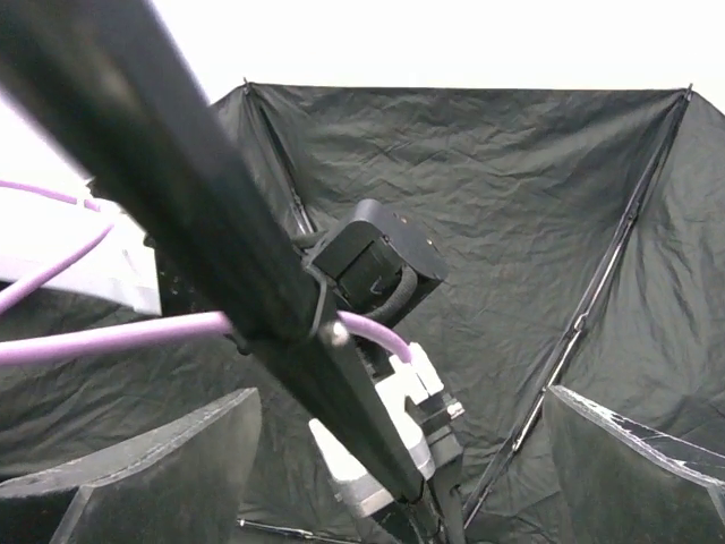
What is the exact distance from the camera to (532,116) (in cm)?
53.7

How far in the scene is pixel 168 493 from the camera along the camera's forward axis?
0.09m

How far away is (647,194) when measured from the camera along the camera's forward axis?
0.52 meters

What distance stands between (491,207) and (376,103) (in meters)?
0.18

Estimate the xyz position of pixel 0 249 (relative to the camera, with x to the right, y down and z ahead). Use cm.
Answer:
(-22.0, -1.3, 31.9)

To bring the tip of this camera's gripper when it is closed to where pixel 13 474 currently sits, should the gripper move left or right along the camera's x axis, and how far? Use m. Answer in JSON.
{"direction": "left", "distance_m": 0.295}

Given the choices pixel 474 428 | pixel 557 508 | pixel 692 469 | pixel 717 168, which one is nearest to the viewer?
pixel 692 469

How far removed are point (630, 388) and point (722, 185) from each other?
25.6 centimetres

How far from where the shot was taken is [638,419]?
39.1 cm

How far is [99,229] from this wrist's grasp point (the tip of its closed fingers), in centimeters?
24.4

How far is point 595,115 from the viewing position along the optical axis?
518 millimetres

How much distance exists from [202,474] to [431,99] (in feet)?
1.75

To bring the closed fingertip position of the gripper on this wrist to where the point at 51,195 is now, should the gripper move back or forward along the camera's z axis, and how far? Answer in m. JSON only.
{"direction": "forward", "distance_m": 0.201}

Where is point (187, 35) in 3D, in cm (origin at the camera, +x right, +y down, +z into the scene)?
(-21.8, -29.6, 63.9)

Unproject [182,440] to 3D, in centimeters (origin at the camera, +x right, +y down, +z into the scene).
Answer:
(-3.5, 3.3, 10.0)

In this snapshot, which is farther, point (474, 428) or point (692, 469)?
point (474, 428)

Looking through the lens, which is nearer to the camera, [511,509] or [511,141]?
[511,509]

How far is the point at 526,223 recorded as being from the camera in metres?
0.56

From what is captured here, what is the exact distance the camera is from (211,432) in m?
0.11

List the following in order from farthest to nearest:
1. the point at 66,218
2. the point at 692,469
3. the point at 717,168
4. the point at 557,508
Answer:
the point at 717,168, the point at 557,508, the point at 66,218, the point at 692,469

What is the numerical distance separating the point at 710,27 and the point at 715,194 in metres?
0.18

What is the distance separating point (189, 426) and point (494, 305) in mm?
449

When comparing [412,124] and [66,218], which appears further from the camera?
[412,124]

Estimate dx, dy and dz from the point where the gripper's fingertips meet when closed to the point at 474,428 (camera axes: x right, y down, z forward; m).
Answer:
(0.094, 0.110, 0.307)

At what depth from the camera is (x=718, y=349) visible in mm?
399

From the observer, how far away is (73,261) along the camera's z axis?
29.9cm

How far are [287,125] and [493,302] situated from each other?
13.13 inches
